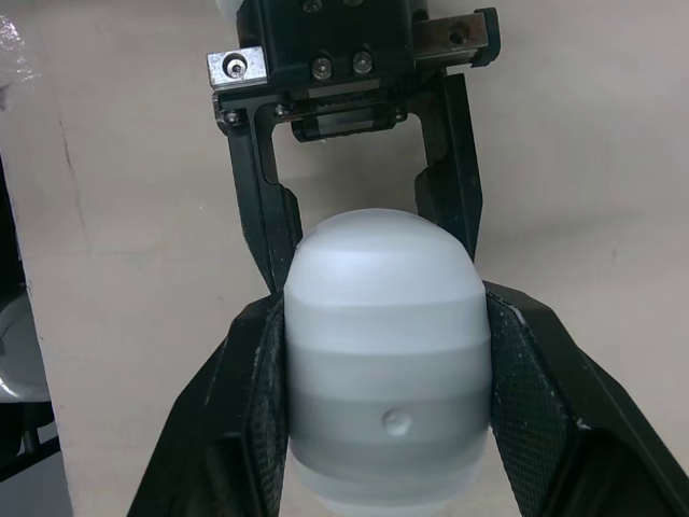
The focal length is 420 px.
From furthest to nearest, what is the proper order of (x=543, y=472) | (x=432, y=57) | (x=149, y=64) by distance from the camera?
(x=149, y=64) → (x=432, y=57) → (x=543, y=472)

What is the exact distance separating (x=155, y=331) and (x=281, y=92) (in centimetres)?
12.7

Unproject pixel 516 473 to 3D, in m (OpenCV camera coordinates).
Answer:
(0.030, 0.037, 0.073)

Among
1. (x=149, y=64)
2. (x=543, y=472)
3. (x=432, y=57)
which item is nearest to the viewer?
(x=543, y=472)

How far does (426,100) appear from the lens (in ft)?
0.412

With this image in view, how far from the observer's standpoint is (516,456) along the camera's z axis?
0.236 ft

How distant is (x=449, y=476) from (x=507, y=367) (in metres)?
0.022

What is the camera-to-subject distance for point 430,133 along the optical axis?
12.9cm

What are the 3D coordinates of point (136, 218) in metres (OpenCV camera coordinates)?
(-0.090, -0.017, 0.182)

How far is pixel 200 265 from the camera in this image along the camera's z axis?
7.21 inches

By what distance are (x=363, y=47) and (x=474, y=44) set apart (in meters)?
0.032

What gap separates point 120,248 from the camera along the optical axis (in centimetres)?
18.3

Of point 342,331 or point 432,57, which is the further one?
point 432,57

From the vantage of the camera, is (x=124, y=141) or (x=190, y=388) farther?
(x=124, y=141)

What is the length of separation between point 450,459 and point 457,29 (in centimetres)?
10.2

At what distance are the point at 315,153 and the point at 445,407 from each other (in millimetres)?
128

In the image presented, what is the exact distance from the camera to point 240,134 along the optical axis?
116 mm

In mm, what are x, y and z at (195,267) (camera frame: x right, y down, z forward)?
(-65, 4, 183)

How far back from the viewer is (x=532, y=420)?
6.5 centimetres

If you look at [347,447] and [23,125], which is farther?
[23,125]

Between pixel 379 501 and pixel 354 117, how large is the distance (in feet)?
0.362

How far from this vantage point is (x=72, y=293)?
0.603 feet

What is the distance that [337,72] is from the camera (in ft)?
0.330
